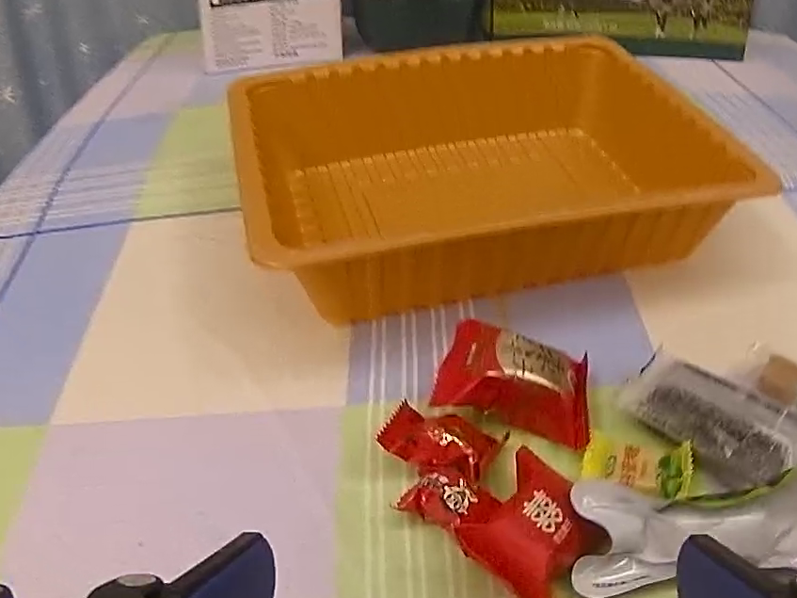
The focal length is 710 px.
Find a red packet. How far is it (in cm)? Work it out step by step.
Location: (502, 373)
Opposite edges: (443, 358), (587, 404)
Size in pixels = √((587 - 443)² + (404 - 358)²) = 151 px
True size ≈ 6.4 cm
Depth = focal length · true size / size in pixels = 710 · 6.4 / 151 = 30.1 cm
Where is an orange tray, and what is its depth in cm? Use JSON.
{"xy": [403, 182], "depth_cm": 43.7}
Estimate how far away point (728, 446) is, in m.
0.271
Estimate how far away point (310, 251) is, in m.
0.281
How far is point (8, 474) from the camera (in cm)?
26.7
